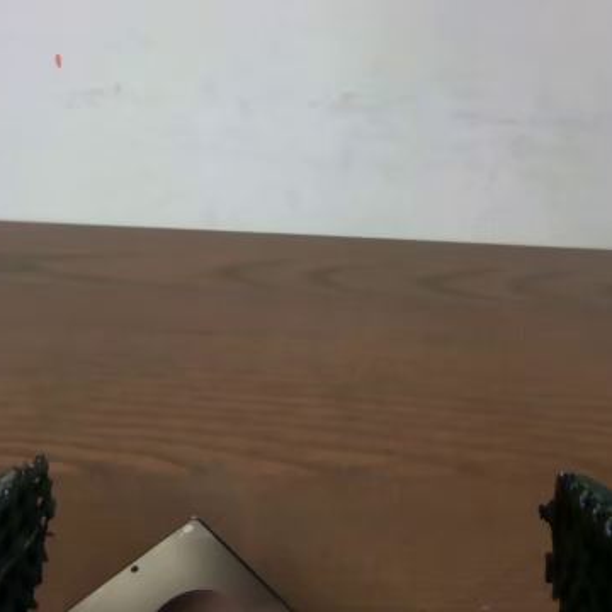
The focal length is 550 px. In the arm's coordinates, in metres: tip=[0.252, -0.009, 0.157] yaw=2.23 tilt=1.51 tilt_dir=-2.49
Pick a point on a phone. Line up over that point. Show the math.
Phone: pixel (181, 575)
Where the gripper would land: below the image
Gap right in the image ≈ -0.046 m
Gap up in the image ≈ 0.090 m
Image right, in the arm's axes = (cos(yaw), sin(yaw)) = (cos(2.23), sin(2.23)) = (-0.612, 0.790)
Image up, in the arm's axes = (-sin(yaw), cos(yaw)) = (-0.790, -0.612)
Move = gap right × image right + gap up × image up = -0.046 × (-0.612, 0.790) + 0.090 × (-0.790, -0.612) = (-0.043, -0.091) m
New position = tip + move = (0.252, -0.009) + (-0.043, -0.091) = (0.209, -0.100) m
Length of the move = √((-0.043)² + (-0.091)²) = 0.101 m
Lined up to begin with (within 0.02 m)? 0.101 ≥ 0.02, so no
